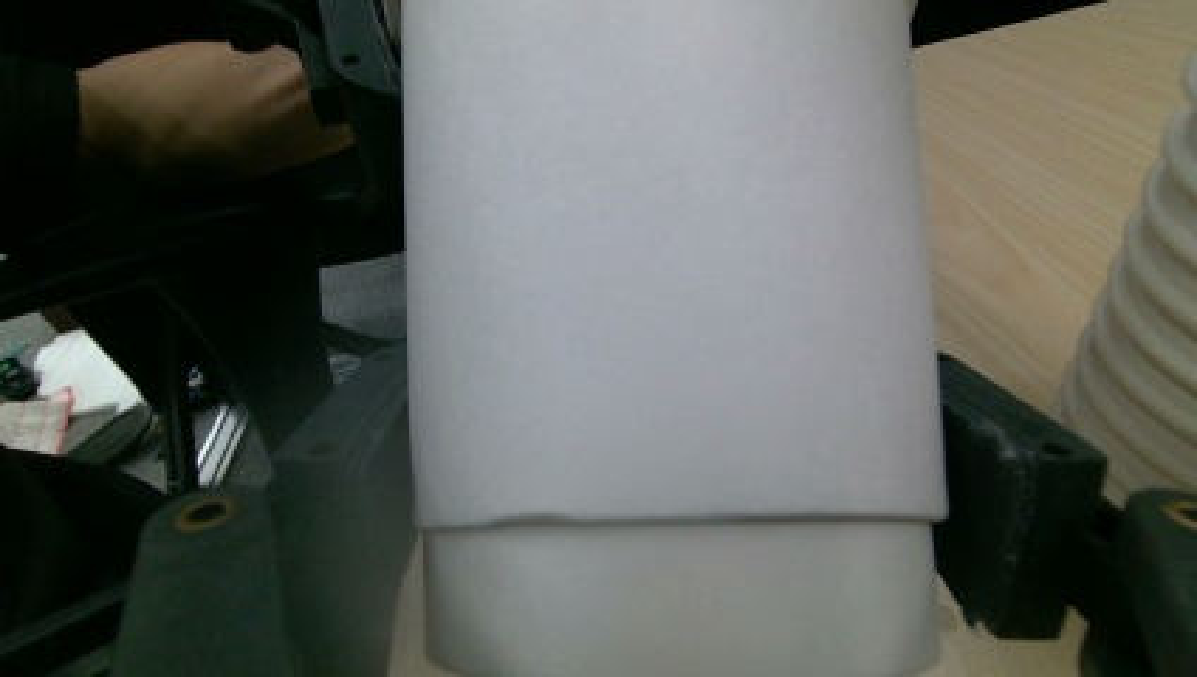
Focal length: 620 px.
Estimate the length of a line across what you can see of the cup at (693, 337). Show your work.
Physical size: about 6.1 cm
Endpoints: (407, 342), (932, 333)
Size in the image = sqrt((932 - 407)^2 + (342 - 333)^2) = 525 px
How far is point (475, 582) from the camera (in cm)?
6.4
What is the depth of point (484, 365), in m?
0.063
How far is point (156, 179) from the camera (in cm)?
33.8
